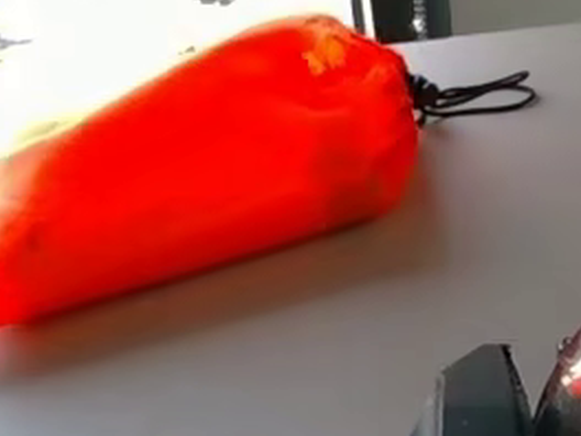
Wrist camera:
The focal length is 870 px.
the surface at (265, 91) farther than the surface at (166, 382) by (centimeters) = 5
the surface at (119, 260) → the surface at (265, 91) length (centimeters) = 7
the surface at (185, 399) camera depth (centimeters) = 24
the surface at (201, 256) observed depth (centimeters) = 29
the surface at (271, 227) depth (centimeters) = 29
